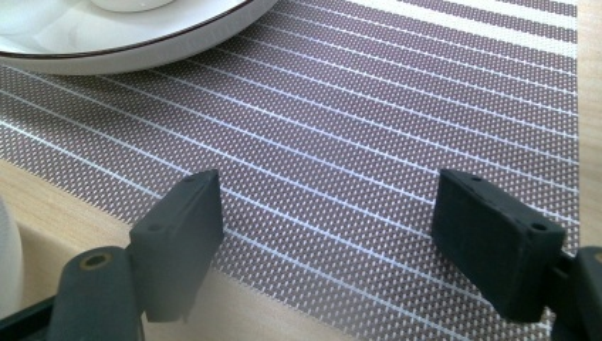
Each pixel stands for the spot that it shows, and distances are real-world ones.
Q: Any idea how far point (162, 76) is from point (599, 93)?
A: About 0.196 m.
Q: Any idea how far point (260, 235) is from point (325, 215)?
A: About 0.024 m.
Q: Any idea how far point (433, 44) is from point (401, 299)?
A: About 0.121 m.
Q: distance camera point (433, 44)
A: About 0.151 m.
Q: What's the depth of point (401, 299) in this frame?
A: About 0.094 m.
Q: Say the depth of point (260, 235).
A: About 0.105 m.
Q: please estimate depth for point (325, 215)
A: About 0.108 m.
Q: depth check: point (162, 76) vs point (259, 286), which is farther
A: Point (162, 76).
